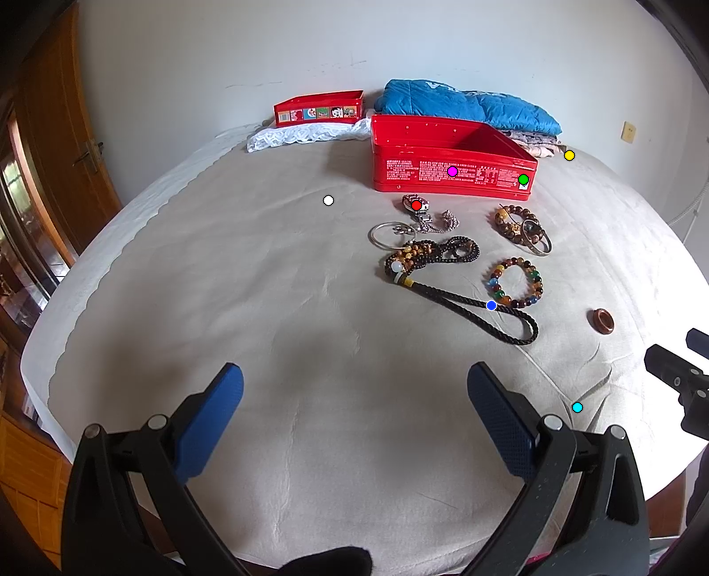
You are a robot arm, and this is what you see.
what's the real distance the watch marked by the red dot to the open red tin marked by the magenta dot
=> About 3.5 inches.
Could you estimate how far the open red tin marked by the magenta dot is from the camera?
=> About 13.1 inches.
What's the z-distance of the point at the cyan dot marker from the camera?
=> About 5.7 inches.
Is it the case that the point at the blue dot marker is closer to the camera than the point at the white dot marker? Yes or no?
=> Yes.
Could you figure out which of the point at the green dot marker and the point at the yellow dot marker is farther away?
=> The point at the yellow dot marker.
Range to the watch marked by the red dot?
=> About 12.3 inches.
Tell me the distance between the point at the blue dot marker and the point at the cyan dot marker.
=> About 4.7 inches.
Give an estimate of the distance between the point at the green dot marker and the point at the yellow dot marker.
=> About 21.4 inches.
